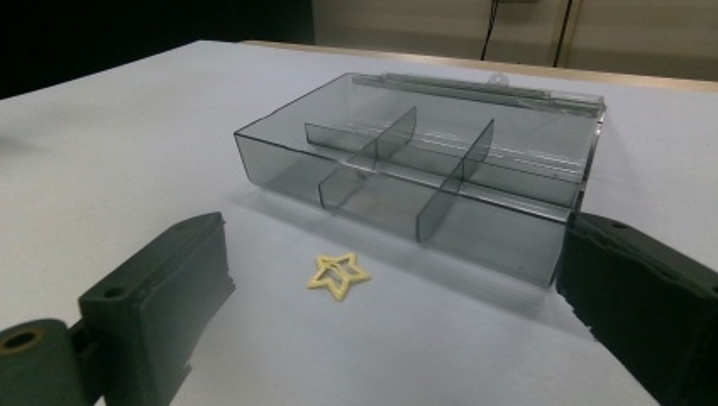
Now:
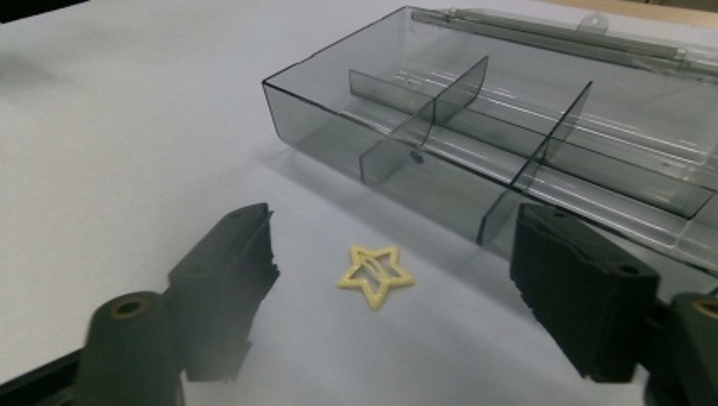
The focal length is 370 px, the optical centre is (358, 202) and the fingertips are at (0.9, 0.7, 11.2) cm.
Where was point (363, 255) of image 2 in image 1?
[327, 261]
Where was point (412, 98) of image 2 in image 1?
[359, 142]
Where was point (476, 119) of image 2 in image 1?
[410, 151]
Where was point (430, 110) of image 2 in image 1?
[373, 148]
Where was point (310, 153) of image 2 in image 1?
[278, 189]
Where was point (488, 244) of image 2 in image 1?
[427, 241]
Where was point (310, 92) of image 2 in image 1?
[275, 139]
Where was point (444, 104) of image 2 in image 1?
[385, 143]
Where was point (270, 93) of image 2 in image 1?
[241, 142]
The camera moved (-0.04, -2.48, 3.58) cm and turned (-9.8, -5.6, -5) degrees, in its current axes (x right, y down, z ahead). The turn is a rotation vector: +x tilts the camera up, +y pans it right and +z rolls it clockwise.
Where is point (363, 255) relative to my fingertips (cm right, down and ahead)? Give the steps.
In image 1: (327, 261)
Lens distortion: small
With the camera's turn undone = (327, 261) rotated by (9.8, 5.6, 5) degrees = (361, 196)
Parallax in y = 196 - 255 = -59 px
Pixels from centre = 196 - 202 = -6 px
Depth = (focal length * move down - pixels from centre * move ahead) / parallax = (370 * (-2.48) - (-6) * 3.58) / (-59) = (-917.6 - (-21.48)) / (-59) = -896.12 / (-59) = 15.2 cm
Right of the camera = (x - centre x) * depth / focal length = (363 - 358) * 15.2 / 370 = 0.2 cm
Down from the camera = (y - centre y) * depth / focal length = (255 - 202) * 15.2 / 370 = 2.2 cm
Offset = (right, down, depth) - fingertips = (0.2, 2.2, 15.2) - (0.9, 0.7, 11.2) = (-0.7, 1.5, 4.0) cm
Between the fingers? no
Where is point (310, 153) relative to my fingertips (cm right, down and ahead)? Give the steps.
In image 1: (278, 189)
Lens distortion: small
With the camera's turn undone = (278, 189) rotated by (9.8, 5.6, 5) degrees = (318, 120)
Parallax in y = 120 - 153 = -33 px
Pixels from centre = 120 - 202 = -82 px
Depth = (focal length * move down - pixels from centre * move ahead) / parallax = (370 * (-2.48) - (-82) * 3.58) / (-33) = (-917.6 - (-293.56)) / (-33) = -624.04 / (-33) = 18.9 cm
Right of the camera = (x - centre x) * depth / focal length = (310 - 358) * 18.9 / 370 = -2.5 cm
Down from the camera = (y - centre y) * depth / focal length = (153 - 202) * 18.9 / 370 = -2.5 cm
Offset = (right, down, depth) - fingertips = (-2.5, -2.5, 18.9) - (0.9, 0.7, 11.2) = (-3.4, -3.2, 7.7) cm
Between the fingers? no
